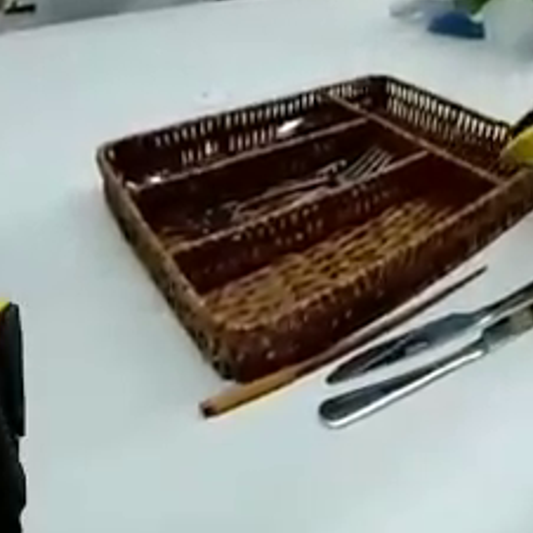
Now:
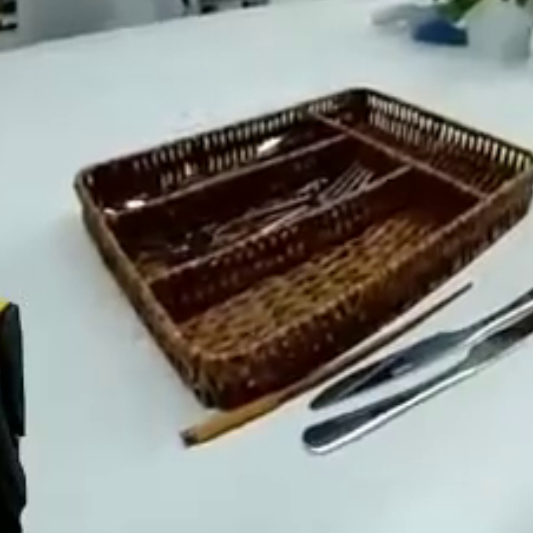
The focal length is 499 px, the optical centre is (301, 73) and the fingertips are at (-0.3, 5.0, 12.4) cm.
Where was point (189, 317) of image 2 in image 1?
[210, 290]
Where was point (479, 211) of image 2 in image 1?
[495, 196]
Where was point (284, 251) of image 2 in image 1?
[303, 228]
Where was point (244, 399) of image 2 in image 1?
[262, 372]
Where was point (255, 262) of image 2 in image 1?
[276, 239]
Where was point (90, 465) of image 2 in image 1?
[107, 437]
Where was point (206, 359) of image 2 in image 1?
[229, 328]
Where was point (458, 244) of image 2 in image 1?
[475, 227]
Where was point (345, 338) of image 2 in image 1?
[363, 314]
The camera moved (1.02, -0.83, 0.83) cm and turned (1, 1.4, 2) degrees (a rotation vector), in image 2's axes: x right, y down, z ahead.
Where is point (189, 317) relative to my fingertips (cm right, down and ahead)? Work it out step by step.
Match in image 1: (210, 290)
Lens distortion: too large to triangulate
Depth ~ 30.6 cm
Right of the camera ~ -7.6 cm
Down from the camera ~ 16.7 cm
From the fingertips = (right, down, depth) - fingertips = (-7.6, 16.7, 30.6) - (-0.3, 5.0, 12.4) = (-7.3, 11.7, 18.2) cm
Would the fingertips close on that exact spot? no
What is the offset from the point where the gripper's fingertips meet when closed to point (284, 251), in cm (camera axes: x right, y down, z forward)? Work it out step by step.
Match in image 1: (303, 228)
Lens distortion: too large to triangulate
Depth ~ 35.0 cm
Right of the camera ~ -1.3 cm
Down from the camera ~ 13.1 cm
From the fingertips = (right, down, depth) - fingertips = (-1.3, 13.1, 35.0) - (-0.3, 5.0, 12.4) = (-1.0, 8.1, 22.6) cm
Would the fingertips close on that exact spot? no
